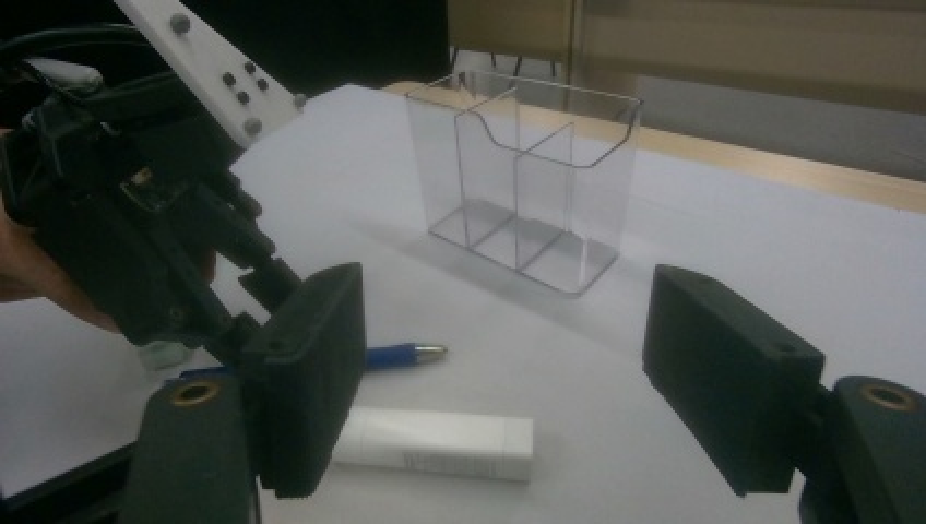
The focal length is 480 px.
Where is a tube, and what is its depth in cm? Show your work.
Pixel: (437, 444)
Endpoints: (432, 471), (437, 413)
Size in the image = √((437 − 432)² + (471 − 413)²) = 58 px
Real size ≈ 2.3 cm
Distance = focal length × real size / size in the image = 480 × 2.3 / 58 = 19.0 cm
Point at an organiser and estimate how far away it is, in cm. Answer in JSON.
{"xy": [525, 173], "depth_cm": 25.3}
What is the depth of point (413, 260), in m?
0.323
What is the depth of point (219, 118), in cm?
15.8
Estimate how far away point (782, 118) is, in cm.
202.7
